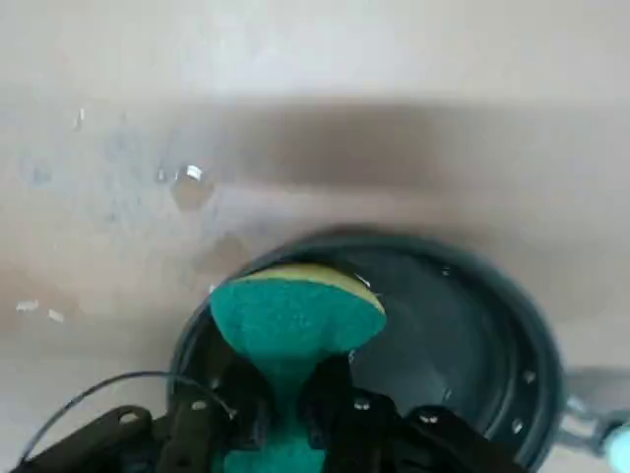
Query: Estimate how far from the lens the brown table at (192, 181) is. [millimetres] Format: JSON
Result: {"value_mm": 155}
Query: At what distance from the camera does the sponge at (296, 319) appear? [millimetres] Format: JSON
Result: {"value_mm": 126}
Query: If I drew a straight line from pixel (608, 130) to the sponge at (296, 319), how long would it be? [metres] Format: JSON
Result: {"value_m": 0.137}
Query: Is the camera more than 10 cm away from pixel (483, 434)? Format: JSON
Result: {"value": true}
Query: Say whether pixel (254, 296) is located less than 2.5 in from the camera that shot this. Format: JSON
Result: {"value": false}
